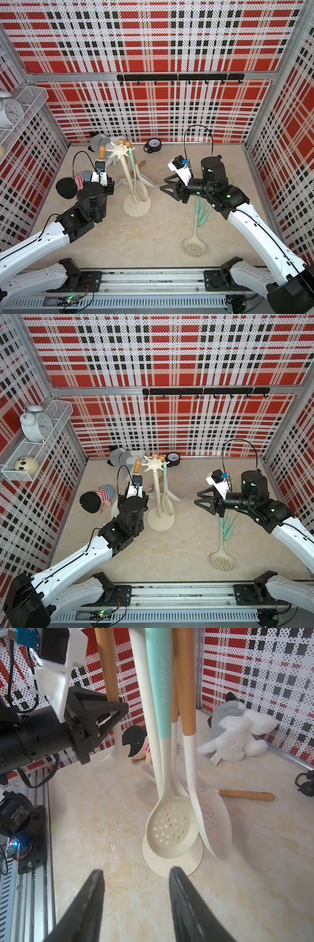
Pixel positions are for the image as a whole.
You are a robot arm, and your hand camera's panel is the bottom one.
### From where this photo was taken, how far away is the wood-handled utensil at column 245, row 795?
0.492 m

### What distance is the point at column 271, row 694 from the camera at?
0.592 m

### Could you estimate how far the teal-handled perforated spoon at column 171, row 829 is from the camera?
0.314 m

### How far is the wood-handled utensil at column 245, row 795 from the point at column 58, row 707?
0.468 m

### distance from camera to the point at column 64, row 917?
0.060 m

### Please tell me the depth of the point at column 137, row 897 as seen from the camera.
0.368 m

